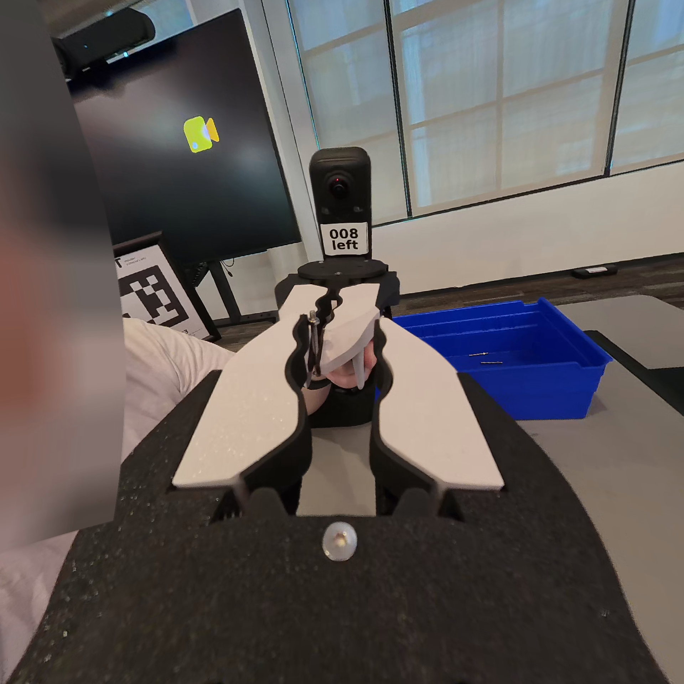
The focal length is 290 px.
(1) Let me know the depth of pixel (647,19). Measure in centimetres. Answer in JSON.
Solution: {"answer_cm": 189.6}
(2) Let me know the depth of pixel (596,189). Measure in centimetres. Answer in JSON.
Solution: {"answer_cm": 229.7}
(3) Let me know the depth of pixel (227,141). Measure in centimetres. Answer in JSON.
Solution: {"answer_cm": 143.2}
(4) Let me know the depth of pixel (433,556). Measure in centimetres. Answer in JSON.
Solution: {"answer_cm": 4.7}
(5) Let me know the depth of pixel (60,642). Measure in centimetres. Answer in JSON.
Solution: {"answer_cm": 4.1}
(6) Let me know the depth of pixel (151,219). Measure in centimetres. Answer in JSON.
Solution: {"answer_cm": 165.7}
